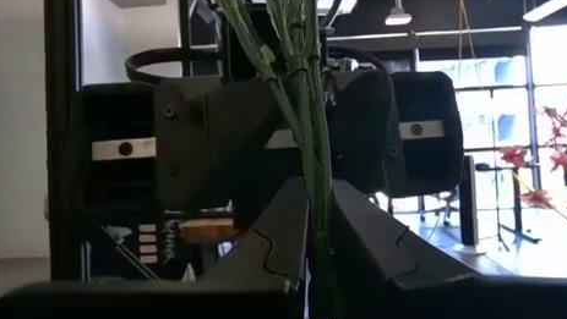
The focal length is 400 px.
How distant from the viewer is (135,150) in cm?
18.2

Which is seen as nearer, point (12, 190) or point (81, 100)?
point (81, 100)

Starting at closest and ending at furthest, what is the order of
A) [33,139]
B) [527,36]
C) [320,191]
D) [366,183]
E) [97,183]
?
[320,191] < [366,183] < [97,183] < [33,139] < [527,36]

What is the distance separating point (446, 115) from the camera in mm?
202

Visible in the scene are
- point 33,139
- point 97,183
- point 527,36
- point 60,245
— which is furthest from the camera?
point 527,36

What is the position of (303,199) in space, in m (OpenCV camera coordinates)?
(0.004, 0.009, 0.091)

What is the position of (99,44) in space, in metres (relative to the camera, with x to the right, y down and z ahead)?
(-1.861, -1.167, 3.949)

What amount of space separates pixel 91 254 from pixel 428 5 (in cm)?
481.1

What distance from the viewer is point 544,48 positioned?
14.398 ft

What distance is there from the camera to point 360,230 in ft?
0.247

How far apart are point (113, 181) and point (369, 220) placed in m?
0.142

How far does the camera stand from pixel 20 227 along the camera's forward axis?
3808mm

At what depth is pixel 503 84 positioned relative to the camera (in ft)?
14.540

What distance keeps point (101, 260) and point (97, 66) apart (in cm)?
391.9

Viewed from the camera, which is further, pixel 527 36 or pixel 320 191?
pixel 527 36

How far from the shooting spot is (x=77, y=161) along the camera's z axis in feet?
0.577

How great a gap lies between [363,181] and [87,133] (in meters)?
0.123

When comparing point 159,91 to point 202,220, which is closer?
point 159,91

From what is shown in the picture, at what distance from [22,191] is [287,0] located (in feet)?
14.581

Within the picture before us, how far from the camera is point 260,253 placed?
0.218 ft

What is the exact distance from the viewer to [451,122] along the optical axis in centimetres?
20.1

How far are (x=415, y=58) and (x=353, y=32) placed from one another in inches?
30.79

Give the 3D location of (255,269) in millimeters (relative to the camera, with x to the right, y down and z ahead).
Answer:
(-4, 17, 61)
